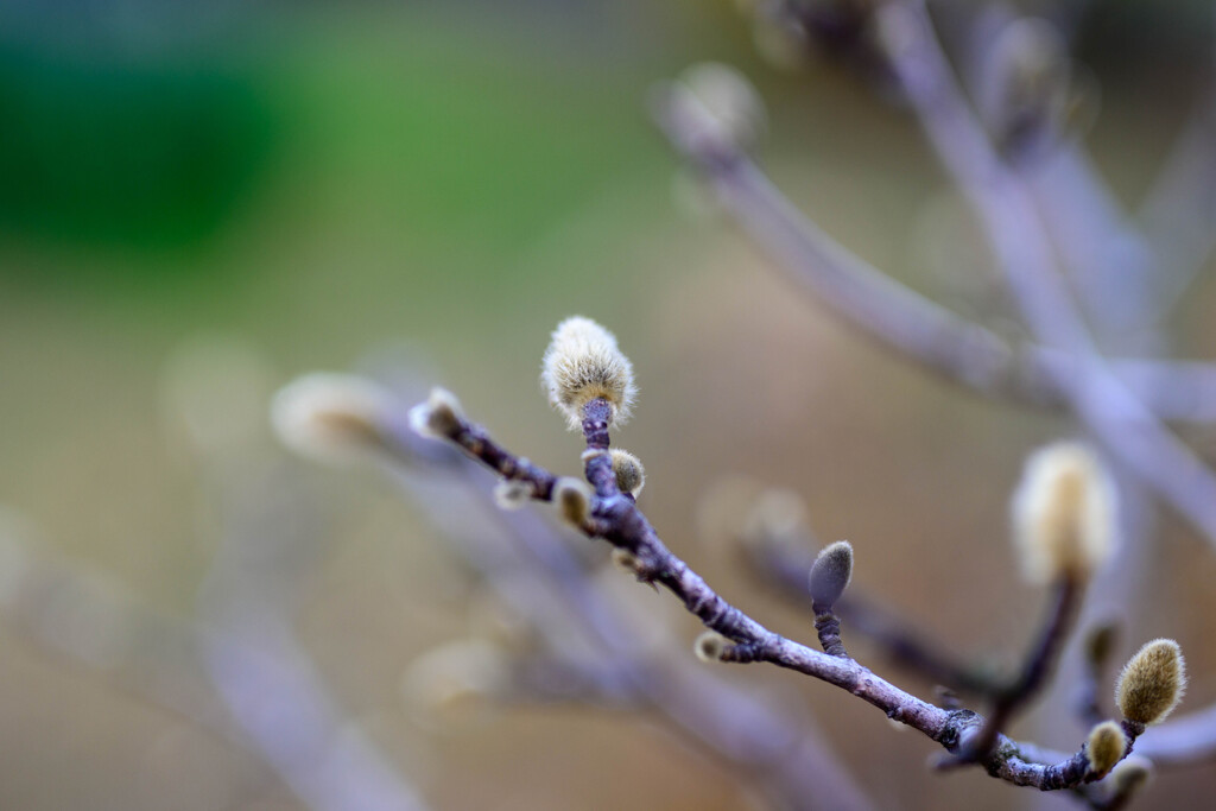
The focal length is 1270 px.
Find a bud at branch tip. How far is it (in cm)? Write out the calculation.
Pixel: (587, 371)
Opposite edges: (559, 323), (618, 422)
Apparent span = √((618 - 559)² + (422 - 323)²) = 115 px
Real span ≈ 1.5 cm
Distance = focal length · real span / apparent span = 1270 · 1.5 / 115 = 16.6 cm
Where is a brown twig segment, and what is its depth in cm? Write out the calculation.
Pixel: (759, 638)
Opposite edges: (457, 428), (1080, 783)
Apparent span = √((1080 - 457)² + (783 - 428)²) = 717 px
Real span ≈ 9.2 cm
Distance = focal length · real span / apparent span = 1270 · 9.2 / 717 = 16.3 cm
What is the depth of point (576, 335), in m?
0.169
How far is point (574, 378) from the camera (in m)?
0.166
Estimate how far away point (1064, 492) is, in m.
0.192
